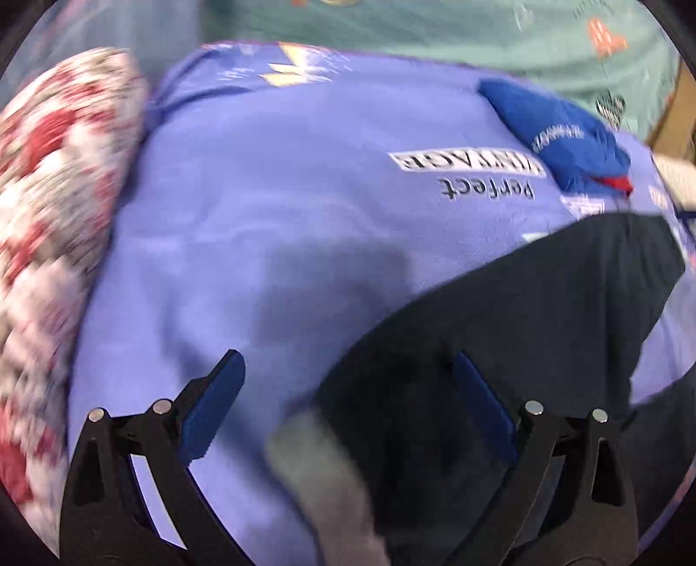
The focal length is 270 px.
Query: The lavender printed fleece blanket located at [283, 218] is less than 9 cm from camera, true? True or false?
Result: false
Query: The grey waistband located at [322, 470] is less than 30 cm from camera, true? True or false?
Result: true
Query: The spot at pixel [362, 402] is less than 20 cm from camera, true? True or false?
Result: true
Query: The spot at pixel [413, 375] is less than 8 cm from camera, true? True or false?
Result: false
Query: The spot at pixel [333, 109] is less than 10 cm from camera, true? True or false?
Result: false
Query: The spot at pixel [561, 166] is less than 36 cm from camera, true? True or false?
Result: true
